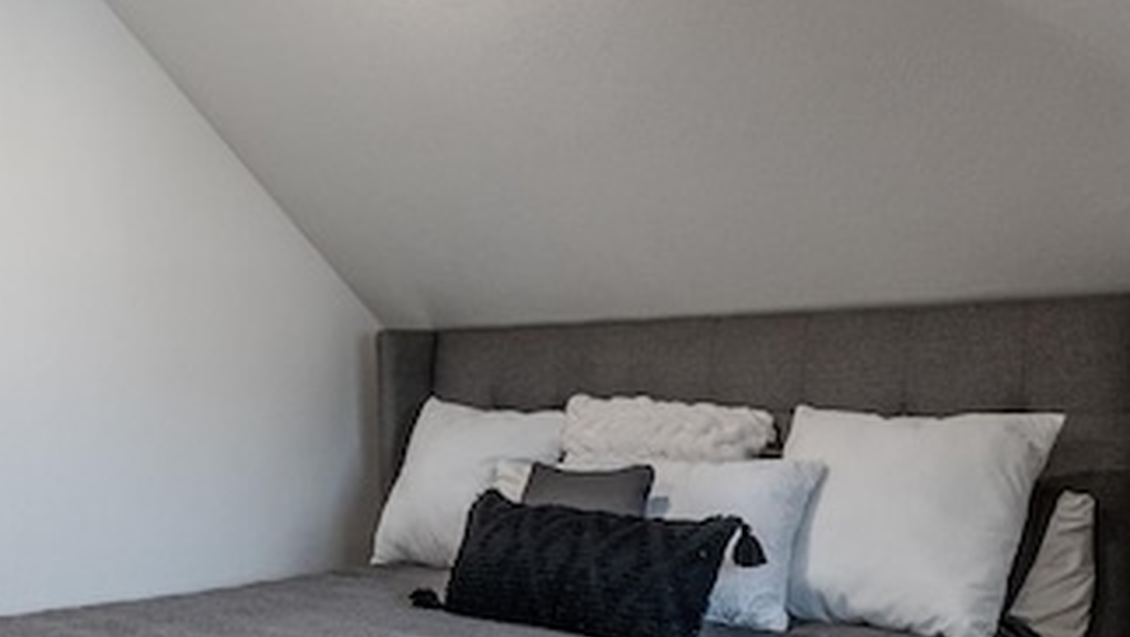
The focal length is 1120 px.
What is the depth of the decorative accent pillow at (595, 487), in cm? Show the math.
Opposite edges: (524, 482), (652, 490)
Physical size ≈ 28.1 cm
Apparent size = √((652 - 524)² + (490 - 482)²) = 128 px
Distance from the camera = focal length × physical size / apparent size = 1120 × 28.1 / 128 = 245.9 cm
